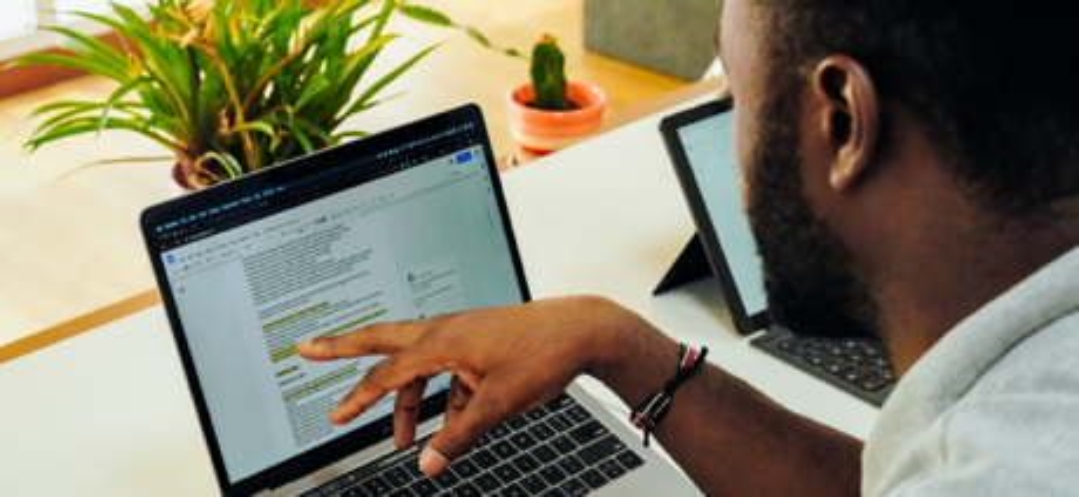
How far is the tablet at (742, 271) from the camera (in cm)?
135.1
